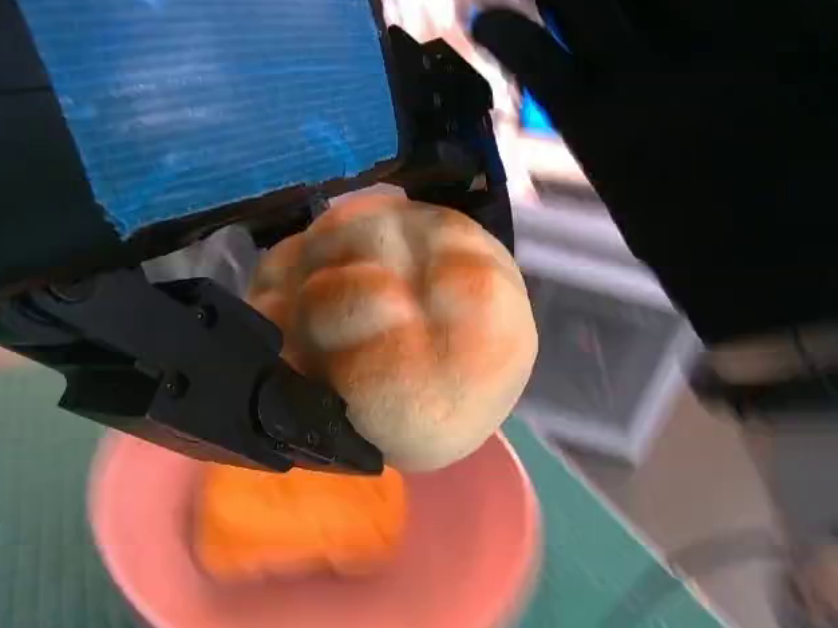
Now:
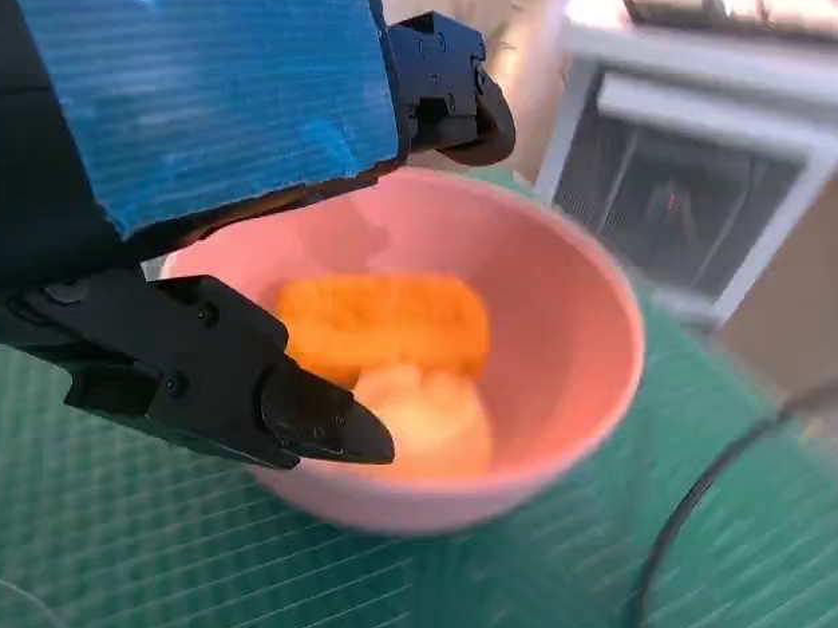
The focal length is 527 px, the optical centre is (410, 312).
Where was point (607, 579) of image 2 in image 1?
out of view
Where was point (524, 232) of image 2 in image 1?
hidden
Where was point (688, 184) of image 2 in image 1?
[593, 324]
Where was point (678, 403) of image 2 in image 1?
[577, 557]
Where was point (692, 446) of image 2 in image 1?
[591, 601]
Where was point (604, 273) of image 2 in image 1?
[500, 446]
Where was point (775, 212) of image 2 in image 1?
[668, 351]
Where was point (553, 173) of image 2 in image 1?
hidden
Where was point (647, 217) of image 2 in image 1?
[559, 353]
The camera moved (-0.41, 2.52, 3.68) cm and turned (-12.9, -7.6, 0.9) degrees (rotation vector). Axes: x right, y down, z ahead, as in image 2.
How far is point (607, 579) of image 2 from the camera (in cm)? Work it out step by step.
In image 1: out of view, so can't triangulate
Estimated depth: about 23.1 cm
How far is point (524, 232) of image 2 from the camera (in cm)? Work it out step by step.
In image 1: hidden, so can't triangulate
Estimated depth: about 28.4 cm
